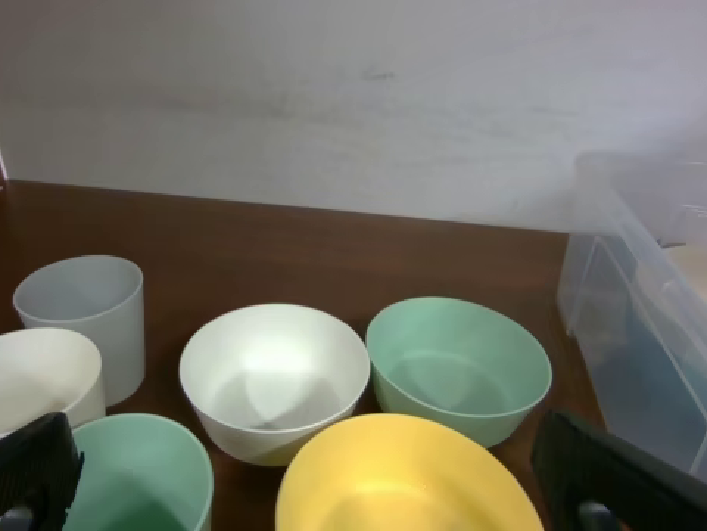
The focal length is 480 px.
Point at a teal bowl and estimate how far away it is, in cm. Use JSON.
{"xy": [461, 366], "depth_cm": 36.7}
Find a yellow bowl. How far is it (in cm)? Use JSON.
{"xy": [389, 472], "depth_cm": 26.6}
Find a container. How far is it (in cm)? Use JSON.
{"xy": [274, 369], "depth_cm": 35.3}
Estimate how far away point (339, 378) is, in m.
0.330
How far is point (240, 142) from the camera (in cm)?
61.1
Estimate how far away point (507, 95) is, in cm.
53.4
